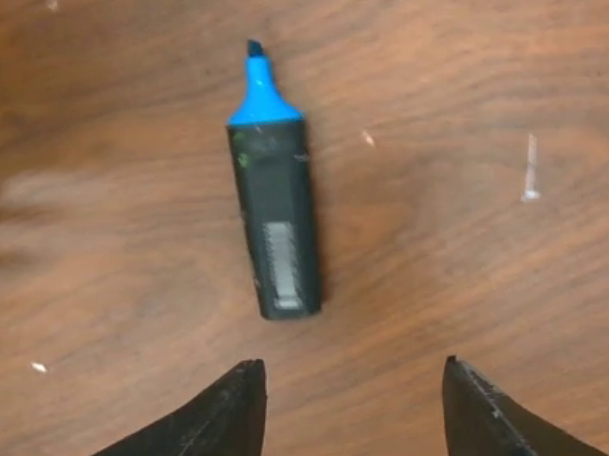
### The marker: how wide? A rough figure will do.
3 centimeters

### Figure out the length of the marker. A rough figure will do.
10 centimeters

### Report the point-to-point distance between the marker at pixel (269, 136) and the barcode at pixel (278, 233). A rough figure will do.
3 centimeters

